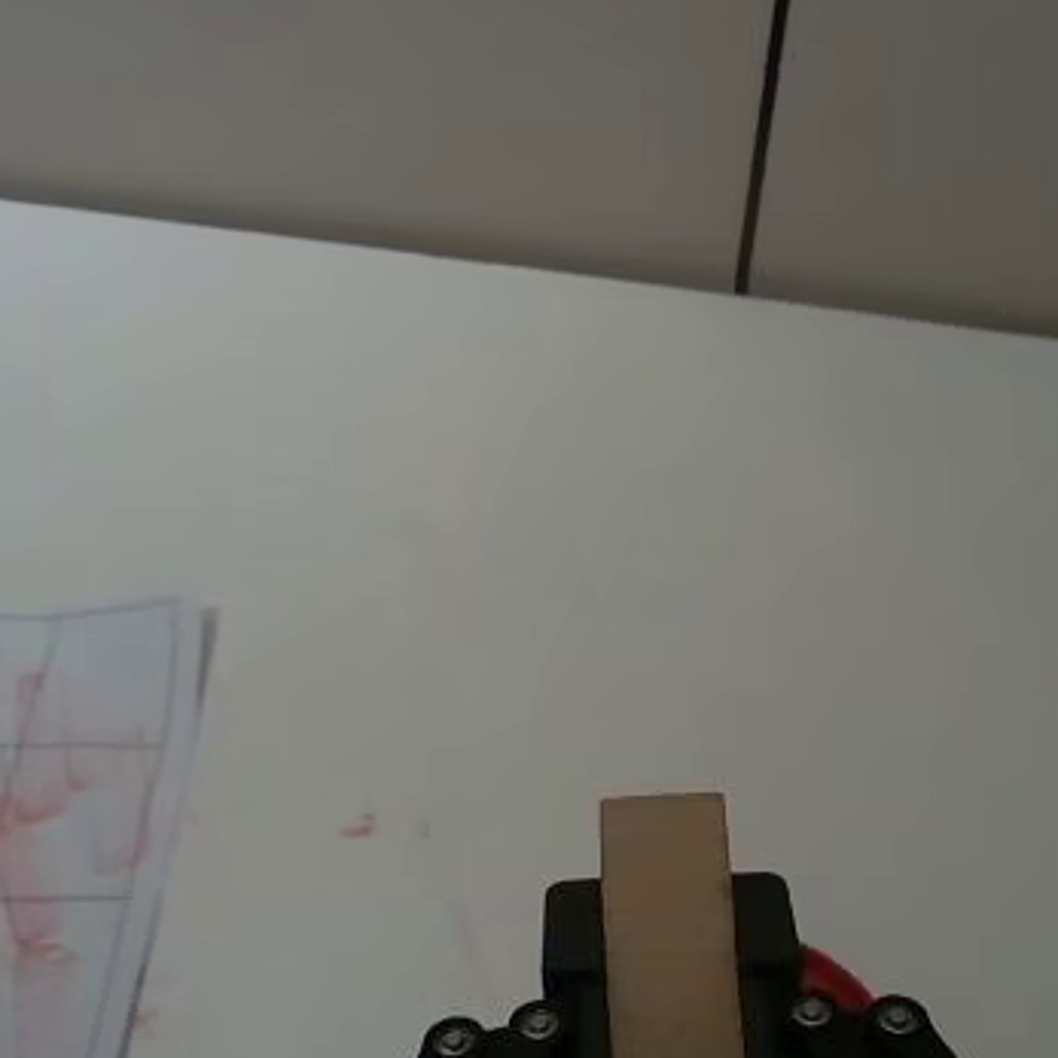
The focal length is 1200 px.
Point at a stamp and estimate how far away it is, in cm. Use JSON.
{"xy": [669, 968], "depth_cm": 15.2}
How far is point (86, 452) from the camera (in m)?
0.330
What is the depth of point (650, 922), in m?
0.155
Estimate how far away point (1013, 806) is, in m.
0.293
